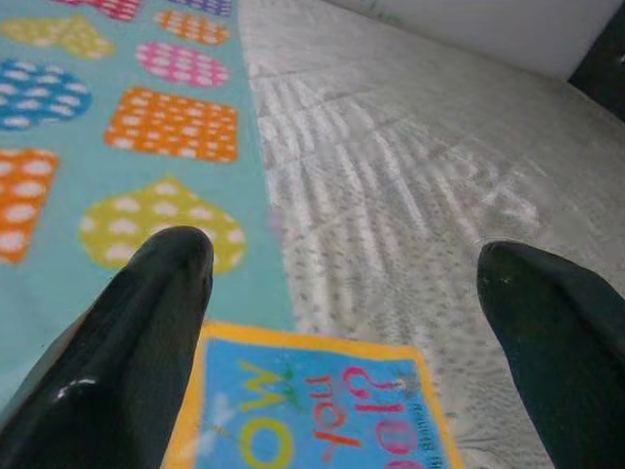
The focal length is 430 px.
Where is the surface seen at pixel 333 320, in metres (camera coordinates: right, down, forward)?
(0.016, 0.066, 0.333)

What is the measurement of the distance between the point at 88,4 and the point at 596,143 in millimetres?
1095

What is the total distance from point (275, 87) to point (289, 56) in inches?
6.16

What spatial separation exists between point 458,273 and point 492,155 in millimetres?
368

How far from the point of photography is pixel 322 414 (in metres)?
0.26

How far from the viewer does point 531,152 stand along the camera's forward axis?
80.2cm

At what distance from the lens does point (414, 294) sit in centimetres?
38.5

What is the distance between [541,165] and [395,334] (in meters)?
0.58

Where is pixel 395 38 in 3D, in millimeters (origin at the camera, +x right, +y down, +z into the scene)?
(225, -527, 1151)

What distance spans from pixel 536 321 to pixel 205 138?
0.43 meters

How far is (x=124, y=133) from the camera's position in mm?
427

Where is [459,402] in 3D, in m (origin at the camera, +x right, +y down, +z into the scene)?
(0.106, 0.121, 0.312)

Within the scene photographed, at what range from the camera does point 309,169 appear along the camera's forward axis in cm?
48.8

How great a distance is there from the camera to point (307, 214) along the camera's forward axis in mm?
424

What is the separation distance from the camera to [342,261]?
38.8cm

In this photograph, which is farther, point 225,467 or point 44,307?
point 44,307

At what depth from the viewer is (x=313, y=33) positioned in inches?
35.99

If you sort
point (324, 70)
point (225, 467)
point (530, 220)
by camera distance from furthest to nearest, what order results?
point (324, 70), point (530, 220), point (225, 467)

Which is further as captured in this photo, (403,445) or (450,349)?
(450,349)

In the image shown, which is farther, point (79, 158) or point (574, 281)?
point (79, 158)

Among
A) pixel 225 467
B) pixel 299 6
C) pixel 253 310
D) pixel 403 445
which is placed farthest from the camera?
pixel 299 6

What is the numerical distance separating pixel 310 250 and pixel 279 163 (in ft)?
0.44

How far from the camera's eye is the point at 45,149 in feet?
1.22
